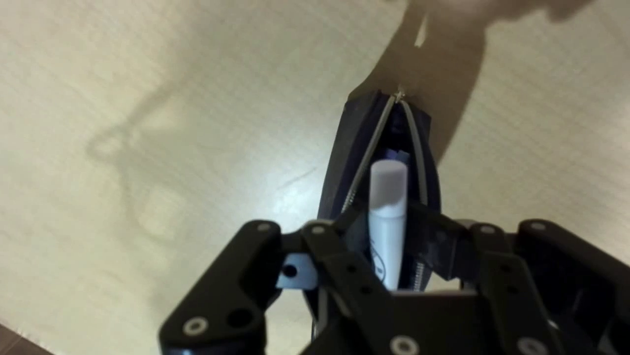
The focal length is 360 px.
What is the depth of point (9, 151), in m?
0.33
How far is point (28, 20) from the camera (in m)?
0.27
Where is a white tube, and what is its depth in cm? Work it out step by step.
Location: (388, 196)
Edges: (368, 223), (405, 225)
Span in pixels = sqrt((405 - 368)^2 + (225 - 223)^2) = 37 px
Real span ≈ 1.6 cm
Distance from the camera = focal length * real span / span in pixels = 360 * 1.6 / 37 = 15.6 cm
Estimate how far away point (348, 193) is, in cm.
16.8
